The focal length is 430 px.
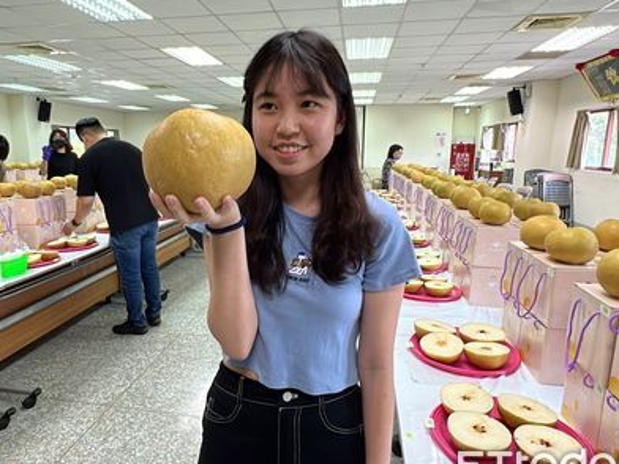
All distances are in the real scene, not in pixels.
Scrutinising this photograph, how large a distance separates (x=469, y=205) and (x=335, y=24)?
368cm

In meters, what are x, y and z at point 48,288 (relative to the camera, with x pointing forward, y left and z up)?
(3.22, 2.05, -0.44)

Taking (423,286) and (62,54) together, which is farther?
(62,54)

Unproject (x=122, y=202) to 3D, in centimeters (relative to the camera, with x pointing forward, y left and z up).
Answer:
(314, 141, 22)

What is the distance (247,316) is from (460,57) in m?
7.36

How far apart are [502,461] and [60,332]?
341cm

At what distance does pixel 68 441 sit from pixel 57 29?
4.83 meters

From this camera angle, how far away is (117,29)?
196 inches

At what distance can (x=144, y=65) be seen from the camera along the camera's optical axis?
7.10 m

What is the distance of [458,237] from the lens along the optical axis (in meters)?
2.25

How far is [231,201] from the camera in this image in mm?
648

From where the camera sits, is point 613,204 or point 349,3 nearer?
point 349,3

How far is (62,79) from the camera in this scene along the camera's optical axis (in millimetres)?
8422

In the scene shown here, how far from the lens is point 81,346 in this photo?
314 cm

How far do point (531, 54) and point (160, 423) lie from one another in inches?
288

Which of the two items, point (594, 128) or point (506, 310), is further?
point (594, 128)

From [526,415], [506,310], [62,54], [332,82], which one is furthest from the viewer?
[62,54]

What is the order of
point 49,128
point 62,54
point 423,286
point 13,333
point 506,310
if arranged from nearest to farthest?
point 506,310 < point 423,286 < point 13,333 < point 62,54 < point 49,128

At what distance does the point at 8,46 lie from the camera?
567cm

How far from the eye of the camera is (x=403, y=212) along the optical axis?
467cm

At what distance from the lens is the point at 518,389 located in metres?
1.37

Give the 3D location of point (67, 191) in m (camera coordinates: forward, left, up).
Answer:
(3.56, 2.10, 0.35)

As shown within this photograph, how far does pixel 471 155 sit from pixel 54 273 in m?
10.3
